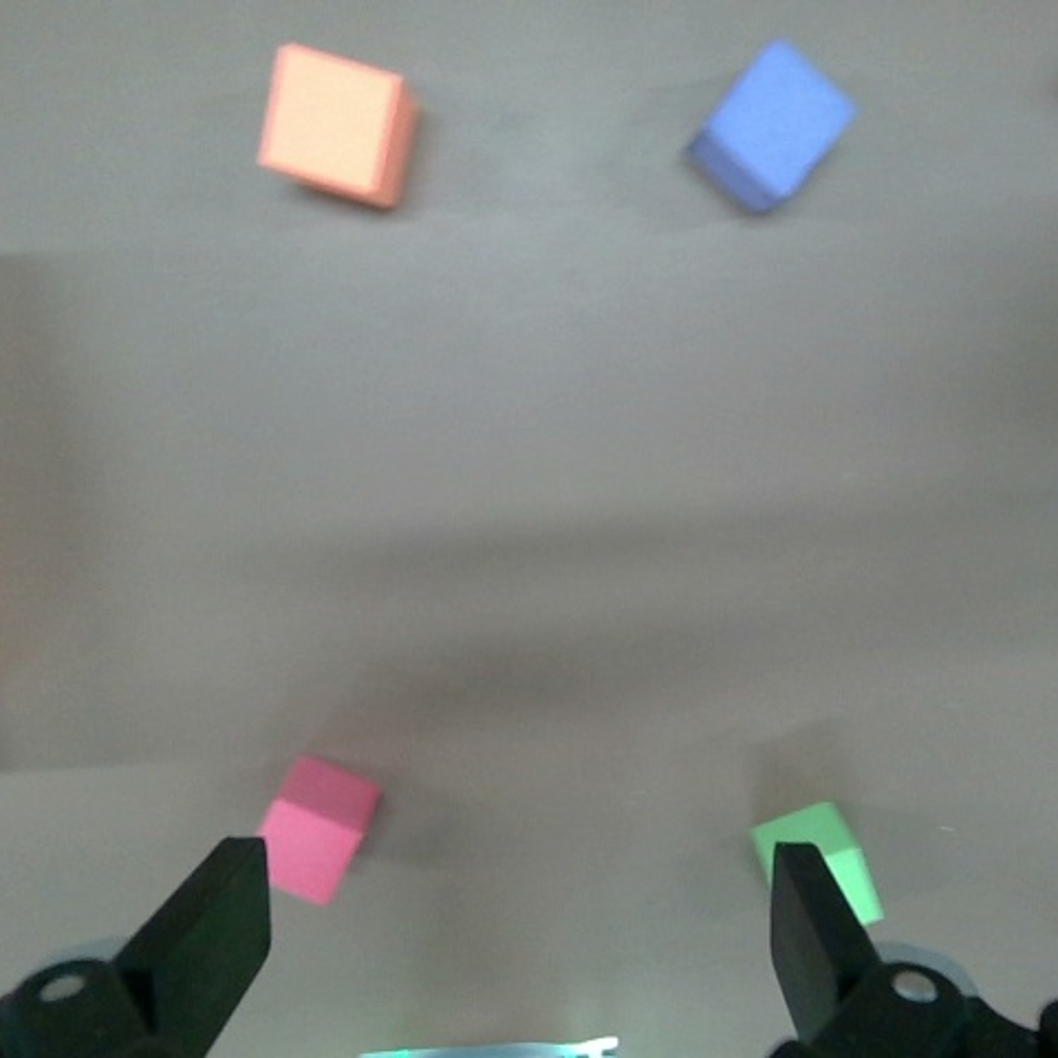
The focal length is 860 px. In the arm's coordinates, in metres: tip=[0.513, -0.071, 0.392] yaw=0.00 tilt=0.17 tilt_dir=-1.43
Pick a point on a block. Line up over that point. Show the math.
Block: at (342, 115)
Where the gripper would land: (545, 476)
Gap right in the picture ≈ -0.100 m
Gap up in the picture ≈ 0.205 m
Picture right, in the arm's axes = (cos(yaw), sin(yaw)) = (cos(0.00), sin(0.00)) = (1.000, 0.000)
Picture up, in the arm's axes = (-sin(yaw), cos(yaw)) = (0.000, 1.000)
Move = gap right × picture right + gap up × picture up = -0.100 × (1.000, 0.000) + 0.205 × (0.000, 1.000) = (-0.100, 0.205) m
New position = tip + move = (0.513, -0.071) + (-0.100, 0.205) = (0.413, 0.134) m
Distance to move = √((-0.100)² + 0.205²) = 0.228 m
Lined up to begin with (within 0.02 m)? 0.228 ≥ 0.02, so no
